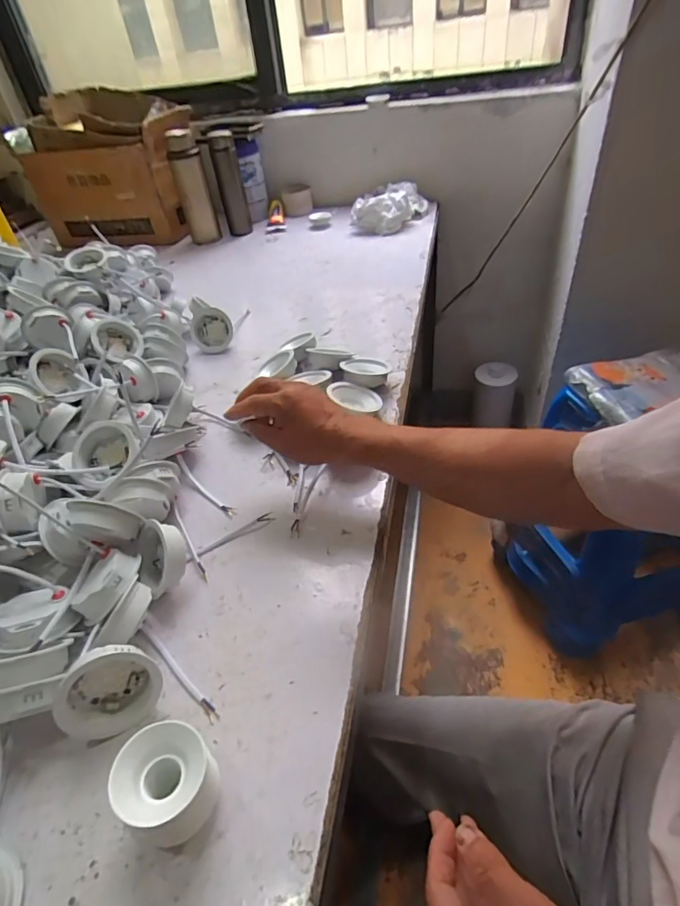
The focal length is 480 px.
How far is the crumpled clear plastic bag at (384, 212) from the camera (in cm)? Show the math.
Edges: (354, 227), (421, 195)
Real span ≈ 18.9 cm
Apparent span = √((421 − 354)² + (227 − 195)²) = 74 px
Distance from the camera = focal length × real span / apparent span = 480 × 18.9 / 74 = 122.6 cm
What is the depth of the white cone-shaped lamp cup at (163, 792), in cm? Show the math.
Edges: (166, 719), (165, 848)
Real span ≈ 8.5 cm
Apparent span = √((166 − 165)² + (848 − 719)²) = 129 px
Distance from the camera = focal length × real span / apparent span = 480 × 8.5 / 129 = 31.6 cm
